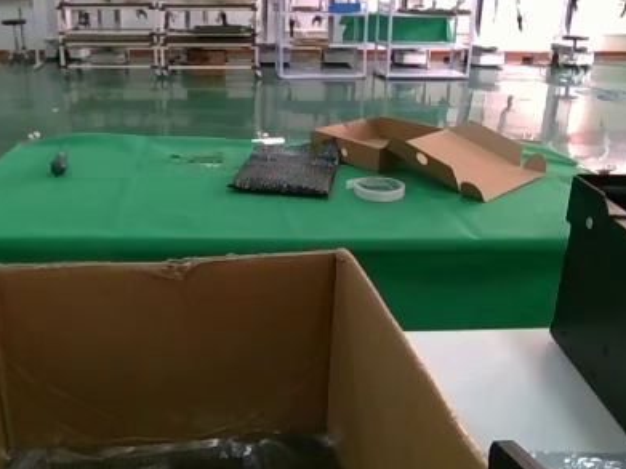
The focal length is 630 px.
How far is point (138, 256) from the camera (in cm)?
89.8
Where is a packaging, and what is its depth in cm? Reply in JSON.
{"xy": [473, 159], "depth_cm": 118.9}
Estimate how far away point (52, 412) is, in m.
0.428
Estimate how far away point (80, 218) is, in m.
0.966
